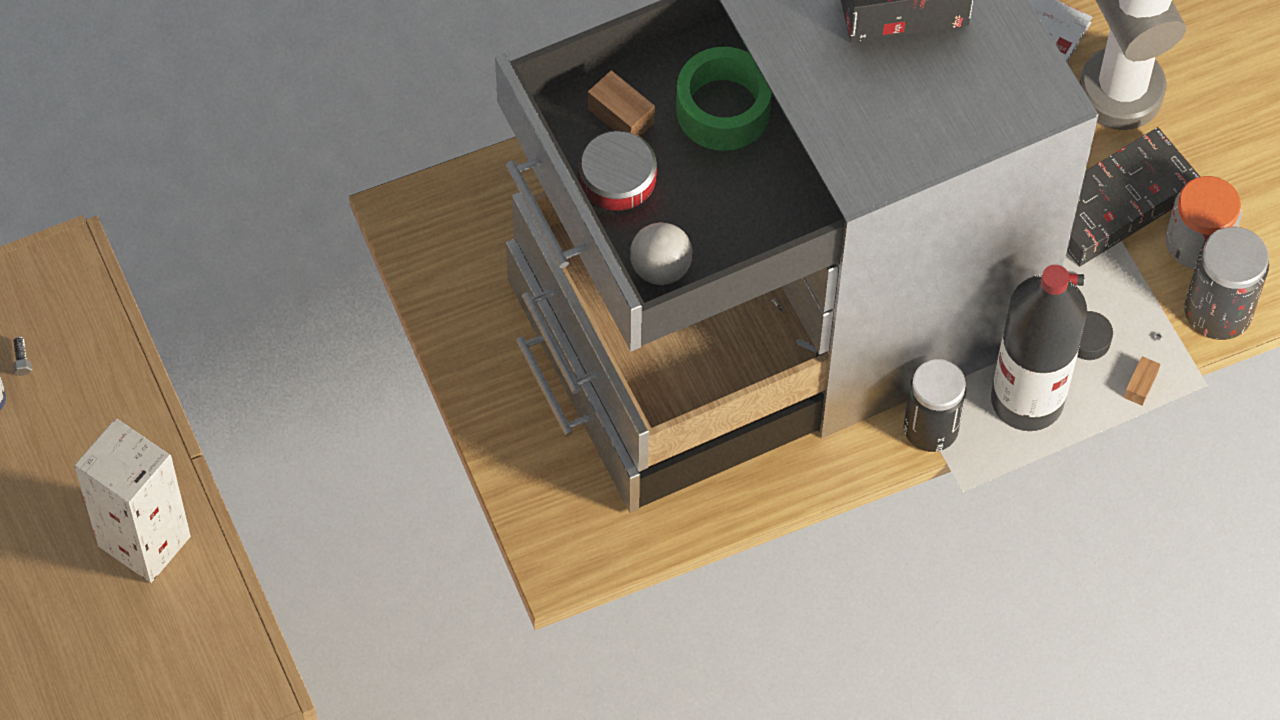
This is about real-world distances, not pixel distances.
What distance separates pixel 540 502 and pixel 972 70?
761 mm

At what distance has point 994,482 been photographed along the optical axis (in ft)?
17.57

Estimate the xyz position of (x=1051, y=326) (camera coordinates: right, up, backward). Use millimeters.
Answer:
(462, 38, -4260)

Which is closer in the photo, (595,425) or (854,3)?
(854,3)

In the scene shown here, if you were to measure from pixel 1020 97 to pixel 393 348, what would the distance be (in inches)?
62.75

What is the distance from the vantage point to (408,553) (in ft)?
17.39

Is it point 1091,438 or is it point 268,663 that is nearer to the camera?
point 268,663

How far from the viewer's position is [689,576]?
17.346ft

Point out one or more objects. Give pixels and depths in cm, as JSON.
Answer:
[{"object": "cylinder", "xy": [1095, 337], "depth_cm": 451.0}, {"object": "block", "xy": [1142, 381], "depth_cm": 448.5}]

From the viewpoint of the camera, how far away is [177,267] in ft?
18.03

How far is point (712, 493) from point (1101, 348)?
0.50 metres

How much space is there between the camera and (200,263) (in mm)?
5499

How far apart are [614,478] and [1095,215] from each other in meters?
0.67

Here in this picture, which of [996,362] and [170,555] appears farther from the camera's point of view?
[996,362]

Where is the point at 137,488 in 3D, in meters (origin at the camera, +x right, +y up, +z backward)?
(-0.512, -0.131, -3.865)

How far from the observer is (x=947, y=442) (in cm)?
444.9

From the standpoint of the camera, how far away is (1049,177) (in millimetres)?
4133

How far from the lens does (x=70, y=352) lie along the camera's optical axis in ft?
13.66
